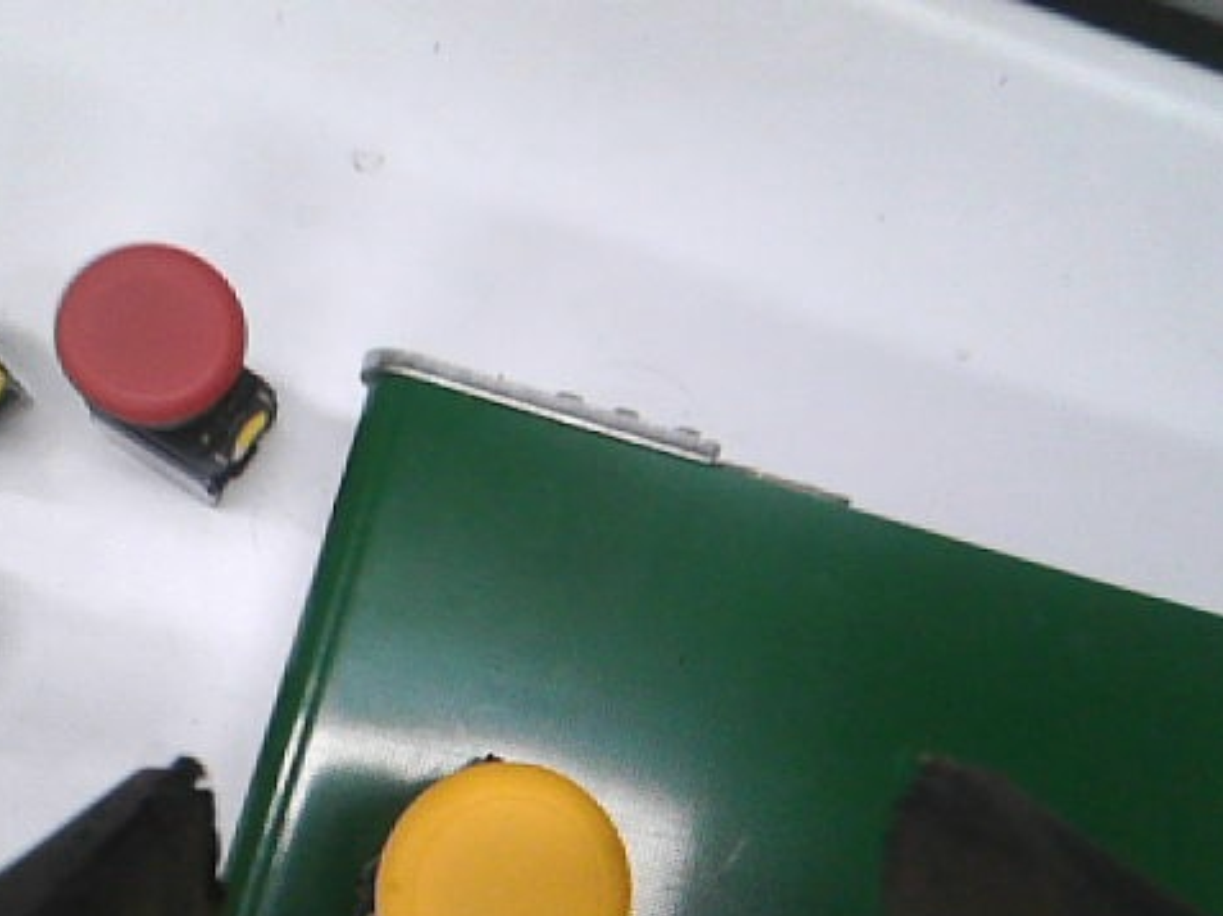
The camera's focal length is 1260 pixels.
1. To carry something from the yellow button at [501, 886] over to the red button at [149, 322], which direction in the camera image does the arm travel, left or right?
left
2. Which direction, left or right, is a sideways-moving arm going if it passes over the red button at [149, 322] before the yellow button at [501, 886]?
right
